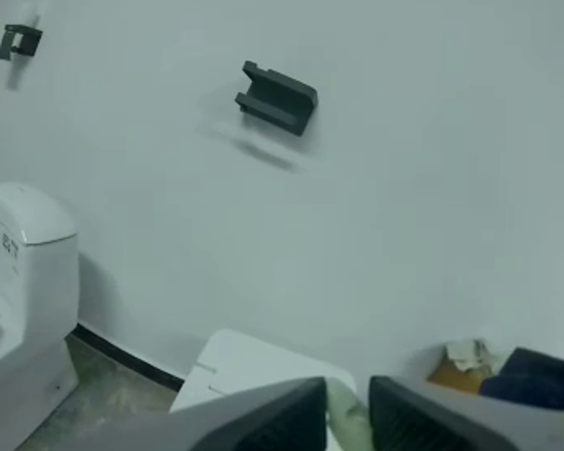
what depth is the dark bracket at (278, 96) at It's roughly 57.8 cm from the lens.
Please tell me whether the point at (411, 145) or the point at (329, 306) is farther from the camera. The point at (329, 306), by depth.
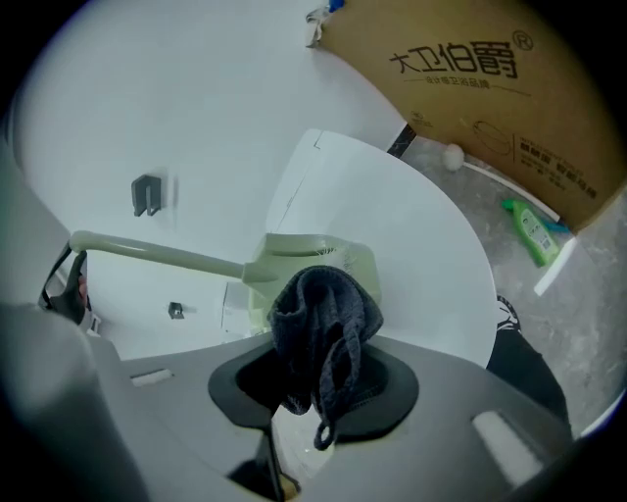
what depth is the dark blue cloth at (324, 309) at It's roughly 8.9 cm from the lens.
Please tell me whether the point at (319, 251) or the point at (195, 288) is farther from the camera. The point at (195, 288), by depth.
